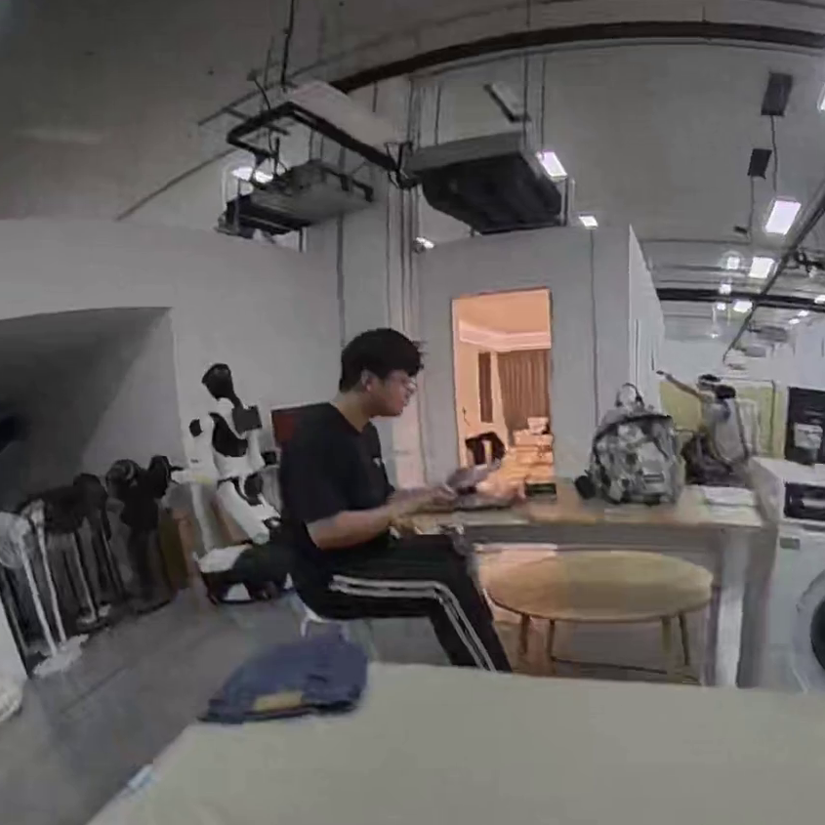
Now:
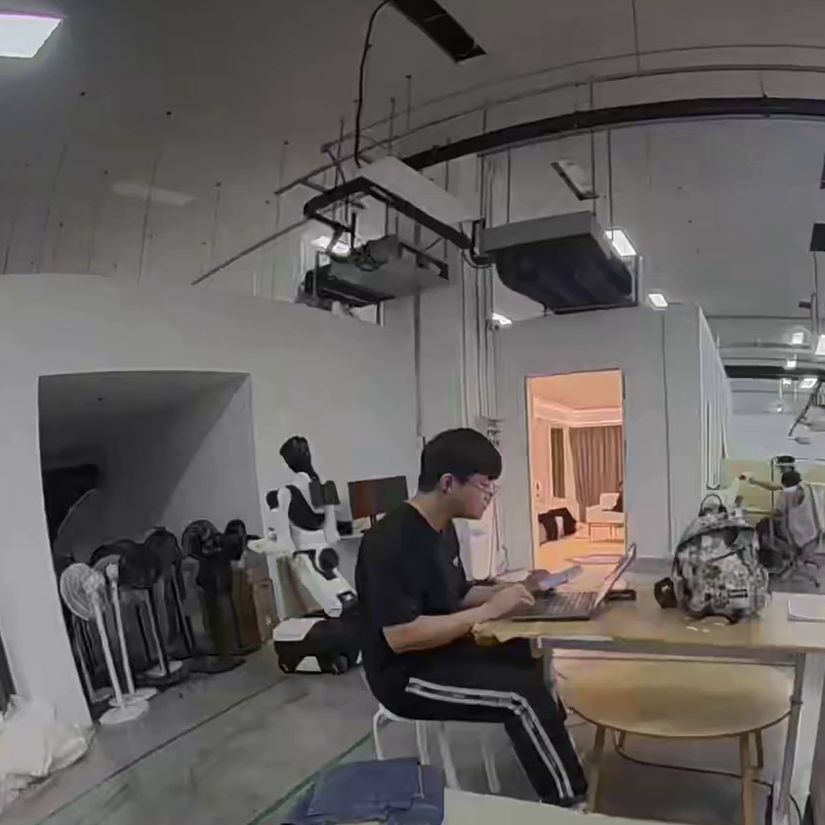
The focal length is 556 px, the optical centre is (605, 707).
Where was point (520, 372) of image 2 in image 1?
[446, 294]
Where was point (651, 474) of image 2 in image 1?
[579, 394]
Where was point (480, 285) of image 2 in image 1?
[406, 207]
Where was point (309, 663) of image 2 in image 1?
[238, 591]
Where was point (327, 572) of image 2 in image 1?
[252, 498]
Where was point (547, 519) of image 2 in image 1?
[474, 444]
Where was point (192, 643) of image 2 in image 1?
[121, 586]
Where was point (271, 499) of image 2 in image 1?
[194, 427]
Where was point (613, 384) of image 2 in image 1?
[541, 304]
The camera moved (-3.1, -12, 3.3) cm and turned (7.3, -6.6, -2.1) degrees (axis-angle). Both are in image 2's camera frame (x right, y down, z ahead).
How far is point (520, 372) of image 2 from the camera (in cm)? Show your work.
Same point in image 1: (446, 294)
Lens distortion: too large to triangulate
Depth ≈ 557.1 cm
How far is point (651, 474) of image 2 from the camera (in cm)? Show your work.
Same point in image 1: (579, 394)
Lens distortion: too large to triangulate
Depth ≈ 573.7 cm
